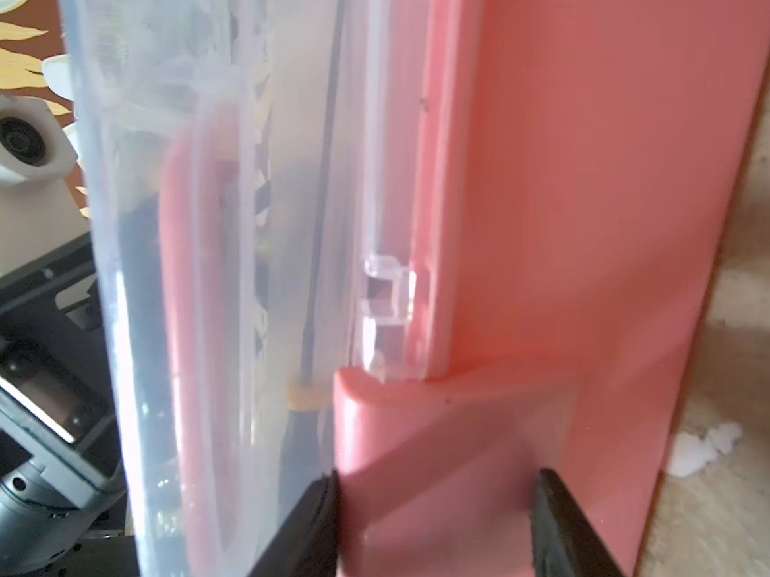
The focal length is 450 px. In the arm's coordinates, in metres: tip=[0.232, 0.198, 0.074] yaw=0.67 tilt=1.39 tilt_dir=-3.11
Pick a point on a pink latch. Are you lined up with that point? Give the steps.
Pink latch: at (447, 444)
Going straight down, the gripper lands at: (614, 488)
Error right in the image ≈ 0.015 m (measured parallel to the ground, though from here the point appears left of the landing spot)
Error up in the image ≈ 0.015 m
Image right, in the arm's axes = (cos(yaw), sin(yaw)) = (cos(0.67), sin(0.67)) = (0.784, 0.621)
Image up, in the arm's axes = (-sin(yaw), cos(yaw)) = (-0.621, 0.784)
Move = error right × image right + error up × image up = 0.015 × (0.784, 0.621) + 0.015 × (-0.621, 0.784) = (0.002, 0.021) m
Target = tip + move = (0.232, 0.198) + (0.002, 0.021) = (0.234, 0.219) m
Distance to move = √(0.002² + 0.021²) = 0.021 m
Lined up (within 0.02 m)? 0.021 ≥ 0.02, so no
